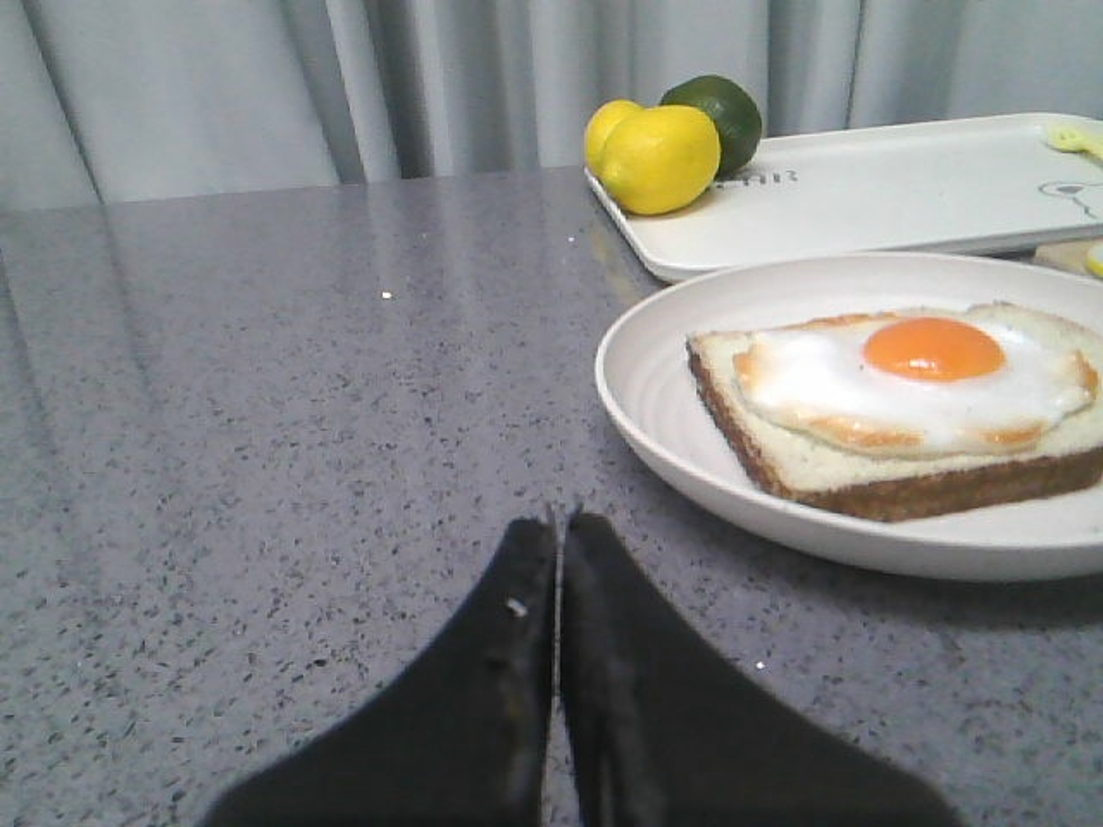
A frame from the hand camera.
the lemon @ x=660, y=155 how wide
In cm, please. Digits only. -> 7.5
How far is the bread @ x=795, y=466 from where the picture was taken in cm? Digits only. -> 23.9
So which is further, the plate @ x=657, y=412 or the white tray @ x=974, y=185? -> white tray
